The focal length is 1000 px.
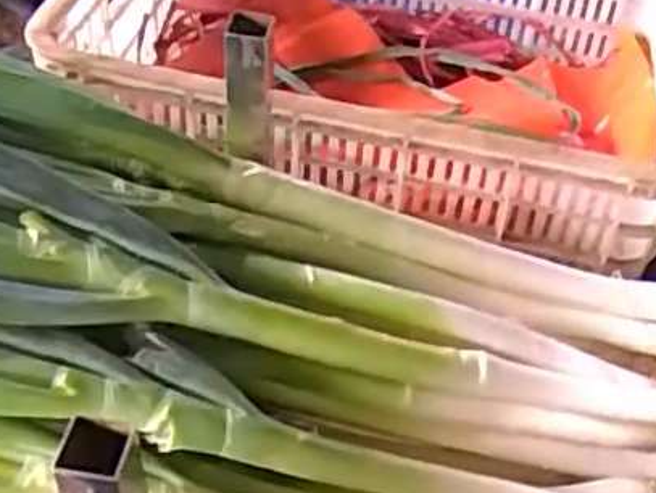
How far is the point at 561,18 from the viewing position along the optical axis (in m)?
0.956

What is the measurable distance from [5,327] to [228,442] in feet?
0.394

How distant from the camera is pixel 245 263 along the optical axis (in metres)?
0.579

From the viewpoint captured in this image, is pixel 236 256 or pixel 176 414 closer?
pixel 176 414

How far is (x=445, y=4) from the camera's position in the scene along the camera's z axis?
0.967 metres

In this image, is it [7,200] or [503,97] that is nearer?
[7,200]

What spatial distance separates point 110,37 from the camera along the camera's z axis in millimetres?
870

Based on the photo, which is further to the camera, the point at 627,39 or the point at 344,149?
the point at 627,39

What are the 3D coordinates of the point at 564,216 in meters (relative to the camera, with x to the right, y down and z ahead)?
(0.180, -0.023, 0.749)

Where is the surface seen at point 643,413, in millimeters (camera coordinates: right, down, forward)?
(191, 101, 600)

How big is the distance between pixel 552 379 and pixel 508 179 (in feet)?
0.642

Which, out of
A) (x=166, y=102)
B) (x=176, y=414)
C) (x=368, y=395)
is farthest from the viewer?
(x=166, y=102)

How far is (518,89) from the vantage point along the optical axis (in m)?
0.924

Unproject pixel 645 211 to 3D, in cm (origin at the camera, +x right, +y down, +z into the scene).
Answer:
(23.3, -2.5, 72.0)

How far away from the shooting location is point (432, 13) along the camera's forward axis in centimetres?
96.8

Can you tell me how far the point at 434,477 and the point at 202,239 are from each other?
0.612 feet

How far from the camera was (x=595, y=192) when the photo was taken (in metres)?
0.713

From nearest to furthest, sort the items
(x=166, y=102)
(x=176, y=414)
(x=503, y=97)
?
(x=176, y=414)
(x=166, y=102)
(x=503, y=97)

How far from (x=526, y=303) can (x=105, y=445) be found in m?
0.323

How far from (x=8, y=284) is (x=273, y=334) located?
13.7 cm

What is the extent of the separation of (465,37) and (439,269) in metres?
0.427

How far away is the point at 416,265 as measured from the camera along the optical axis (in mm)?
624

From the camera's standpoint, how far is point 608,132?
0.887 m
